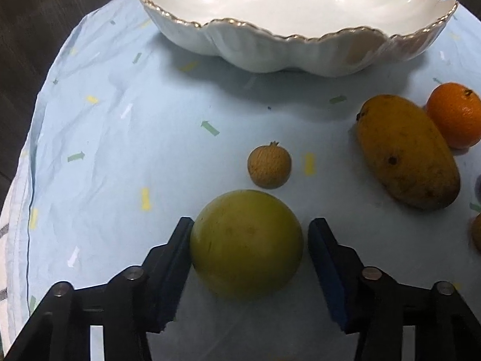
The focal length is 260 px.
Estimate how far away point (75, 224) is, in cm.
13.3
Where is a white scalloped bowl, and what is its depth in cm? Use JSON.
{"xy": [277, 0], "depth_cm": 24.3}
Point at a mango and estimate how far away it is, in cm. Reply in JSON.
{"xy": [407, 154], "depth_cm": 11.1}
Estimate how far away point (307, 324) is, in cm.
10.1
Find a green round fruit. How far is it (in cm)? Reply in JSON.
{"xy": [246, 237], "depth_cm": 8.8}
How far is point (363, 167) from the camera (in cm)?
14.1
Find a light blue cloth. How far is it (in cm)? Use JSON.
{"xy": [142, 129], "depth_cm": 16.8}
